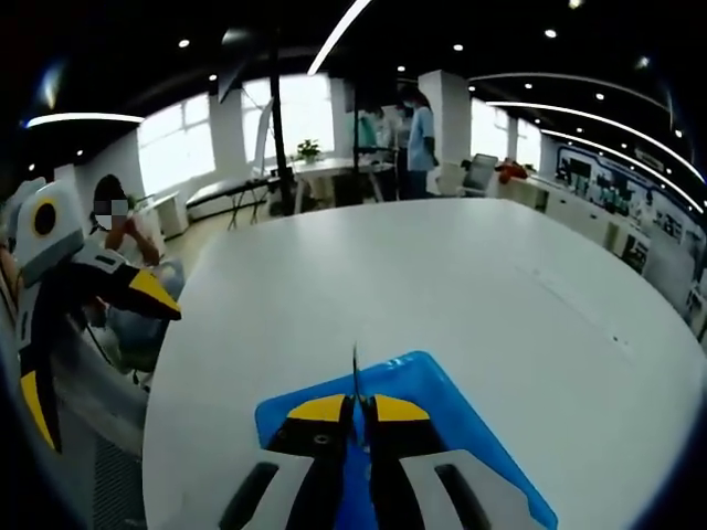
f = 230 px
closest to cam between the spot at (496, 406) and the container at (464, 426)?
the container at (464, 426)
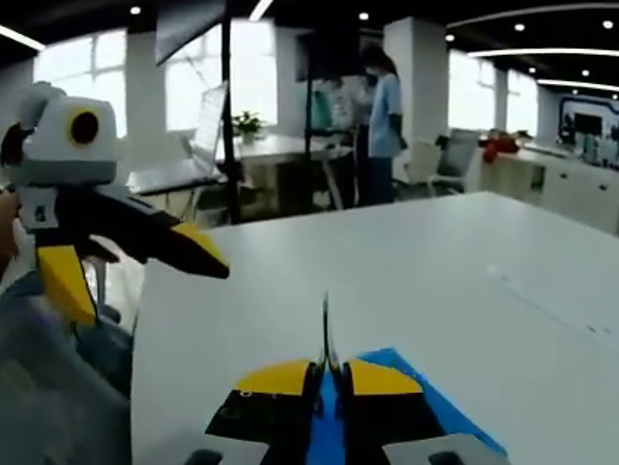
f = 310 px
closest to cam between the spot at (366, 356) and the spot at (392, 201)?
the spot at (366, 356)
